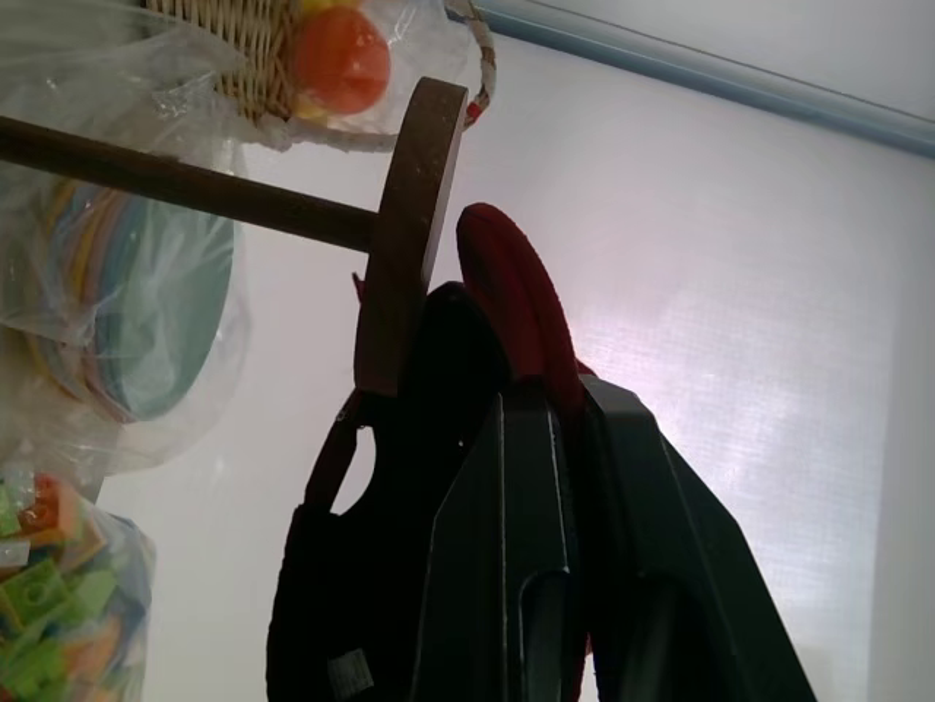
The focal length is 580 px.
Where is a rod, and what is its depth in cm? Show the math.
Position in the image: (161, 179)
Opposite edges: (179, 206), (189, 166)
Apparent size = √((189 − 179)² + (206 − 166)²) = 41 px
Real size ≈ 1.1 cm
Distance = focal length × real size / apparent size = 580 × 1.1 / 41 = 15.6 cm
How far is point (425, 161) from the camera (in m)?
0.12
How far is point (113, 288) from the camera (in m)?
0.34
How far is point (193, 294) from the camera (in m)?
0.45
